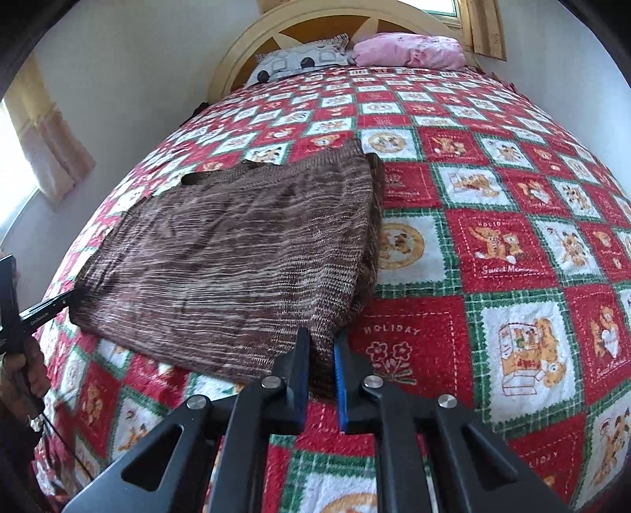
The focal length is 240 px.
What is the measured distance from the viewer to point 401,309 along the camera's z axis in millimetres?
148

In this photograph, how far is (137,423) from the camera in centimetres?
12.6

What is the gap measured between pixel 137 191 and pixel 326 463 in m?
0.636

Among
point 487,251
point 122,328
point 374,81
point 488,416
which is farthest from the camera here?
point 374,81

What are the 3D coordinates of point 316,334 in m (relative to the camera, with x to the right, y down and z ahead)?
(-0.001, 0.032, 0.120)

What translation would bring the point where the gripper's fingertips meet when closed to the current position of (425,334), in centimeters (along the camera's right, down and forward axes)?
(6.4, 0.1, 0.4)

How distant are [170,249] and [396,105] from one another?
479 mm

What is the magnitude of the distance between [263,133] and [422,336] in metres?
0.448

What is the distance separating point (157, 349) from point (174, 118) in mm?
2281

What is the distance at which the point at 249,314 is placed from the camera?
0.162 m

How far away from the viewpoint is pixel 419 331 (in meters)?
0.135

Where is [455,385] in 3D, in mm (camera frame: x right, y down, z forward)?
(75, 62, 107)

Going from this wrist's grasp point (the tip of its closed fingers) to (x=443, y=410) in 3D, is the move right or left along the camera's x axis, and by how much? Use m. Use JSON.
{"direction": "right", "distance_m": 0.038}

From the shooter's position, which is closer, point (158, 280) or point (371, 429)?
point (371, 429)

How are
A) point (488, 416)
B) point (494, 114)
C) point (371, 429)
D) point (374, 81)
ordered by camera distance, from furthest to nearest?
1. point (374, 81)
2. point (494, 114)
3. point (488, 416)
4. point (371, 429)

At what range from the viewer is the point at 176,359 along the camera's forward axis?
0.155 meters

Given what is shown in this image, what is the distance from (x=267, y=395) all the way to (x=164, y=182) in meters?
0.483

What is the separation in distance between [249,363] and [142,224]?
0.302 m

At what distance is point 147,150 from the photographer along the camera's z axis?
4.505 ft

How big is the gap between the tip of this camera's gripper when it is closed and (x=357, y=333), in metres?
0.029

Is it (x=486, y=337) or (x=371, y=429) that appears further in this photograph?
(x=486, y=337)

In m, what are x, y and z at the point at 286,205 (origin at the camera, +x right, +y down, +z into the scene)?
(-0.030, -0.063, 0.225)

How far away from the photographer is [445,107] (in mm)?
363

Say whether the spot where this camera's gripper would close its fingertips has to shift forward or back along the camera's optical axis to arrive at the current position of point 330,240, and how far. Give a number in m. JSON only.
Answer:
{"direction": "forward", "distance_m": 0.046}

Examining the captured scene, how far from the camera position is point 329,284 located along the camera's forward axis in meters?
0.142

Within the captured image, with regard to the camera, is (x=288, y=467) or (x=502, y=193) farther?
(x=502, y=193)

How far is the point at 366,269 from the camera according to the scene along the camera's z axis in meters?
0.150
